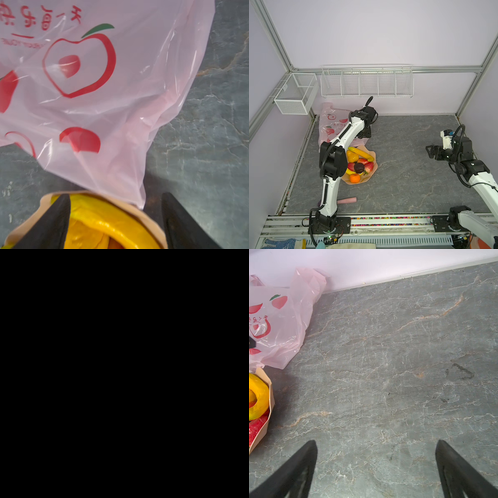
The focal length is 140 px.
Viewed through the wrist-mounted camera, the yellow banana @ (105, 217) is displaced vertically from the gripper's boresight by 0.07 metres down.
Centering the tool tip on the peach wavy-edged dish @ (143, 216) calls for a sideways translation of 0.04 metres to the right.
The peach wavy-edged dish @ (143, 216) lies at roughly 0.16 metres from the camera.
The distance between the lens and the yellow banana @ (105, 217) is 0.16 metres.
For the arm to point straight at the peach wavy-edged dish @ (143, 216), its up/down shift in the gripper's own frame is 0.07 metres down.
